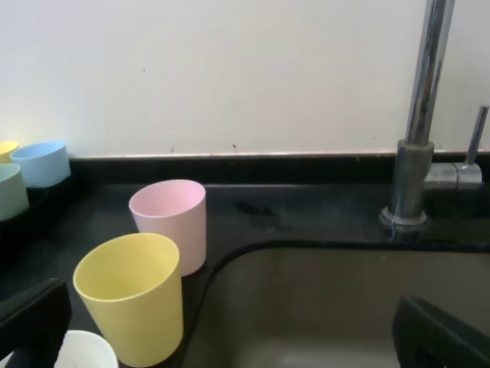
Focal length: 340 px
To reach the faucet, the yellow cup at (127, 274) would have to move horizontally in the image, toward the right.
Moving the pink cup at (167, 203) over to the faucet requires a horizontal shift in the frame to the right.
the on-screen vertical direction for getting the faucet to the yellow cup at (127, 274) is down
